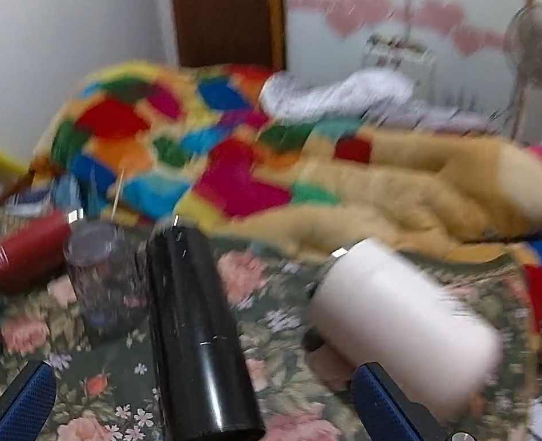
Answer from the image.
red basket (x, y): not in frame
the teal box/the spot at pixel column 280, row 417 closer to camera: teal box not found
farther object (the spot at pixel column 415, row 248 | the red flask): spot at pixel column 415, row 248
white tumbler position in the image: column 405, row 327
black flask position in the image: column 198, row 341
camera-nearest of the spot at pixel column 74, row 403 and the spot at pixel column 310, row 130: spot at pixel column 74, row 403
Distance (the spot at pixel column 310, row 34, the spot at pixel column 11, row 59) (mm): 1543
